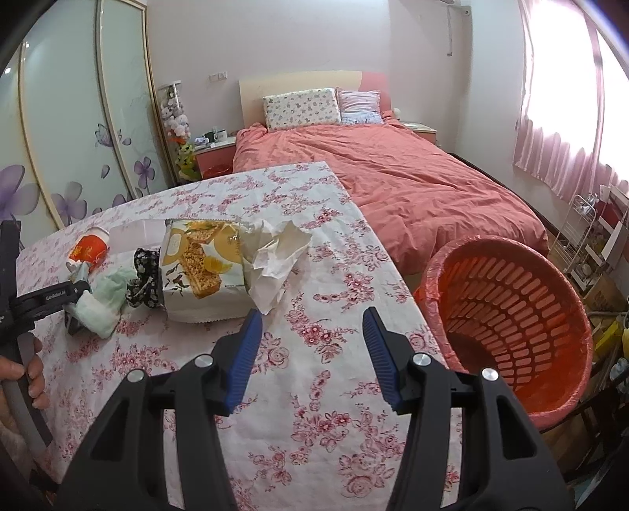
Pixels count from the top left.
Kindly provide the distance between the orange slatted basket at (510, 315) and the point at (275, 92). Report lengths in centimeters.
239.7cm
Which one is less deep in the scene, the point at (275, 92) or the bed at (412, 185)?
The bed at (412, 185)
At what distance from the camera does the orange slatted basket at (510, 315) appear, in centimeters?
31.4cm
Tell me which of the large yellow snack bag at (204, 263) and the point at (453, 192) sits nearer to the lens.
The large yellow snack bag at (204, 263)
